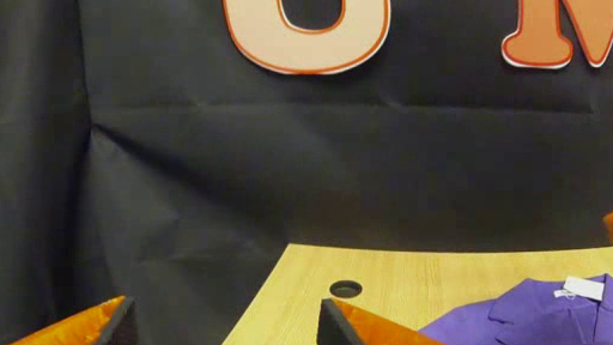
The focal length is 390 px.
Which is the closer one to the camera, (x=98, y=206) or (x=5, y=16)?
(x=5, y=16)

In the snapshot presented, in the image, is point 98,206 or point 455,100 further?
point 98,206

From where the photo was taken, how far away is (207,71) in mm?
221

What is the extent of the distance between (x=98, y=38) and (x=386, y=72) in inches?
7.75

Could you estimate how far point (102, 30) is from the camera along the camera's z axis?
0.22 m

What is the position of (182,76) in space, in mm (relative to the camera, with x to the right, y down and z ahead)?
(-77, -70, 226)

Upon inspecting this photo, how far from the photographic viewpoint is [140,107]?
242mm

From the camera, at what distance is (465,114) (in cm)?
19.1

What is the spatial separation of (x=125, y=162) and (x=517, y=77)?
10.50 inches

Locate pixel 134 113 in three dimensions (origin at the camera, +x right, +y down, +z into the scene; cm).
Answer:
(-11.9, -4.7, 24.5)

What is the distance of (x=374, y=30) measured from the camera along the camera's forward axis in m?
0.18

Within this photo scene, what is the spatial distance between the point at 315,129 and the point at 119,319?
0.505 ft

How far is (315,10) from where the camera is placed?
0.19 meters

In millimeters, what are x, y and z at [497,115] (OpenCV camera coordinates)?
(104, -32, 186)

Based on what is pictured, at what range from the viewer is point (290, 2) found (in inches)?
7.41

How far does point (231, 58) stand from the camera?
213 mm

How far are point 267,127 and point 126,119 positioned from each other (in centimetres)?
10.7

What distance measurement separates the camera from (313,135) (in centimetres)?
22.3

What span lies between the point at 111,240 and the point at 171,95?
0.15m

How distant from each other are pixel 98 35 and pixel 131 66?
0.04 m
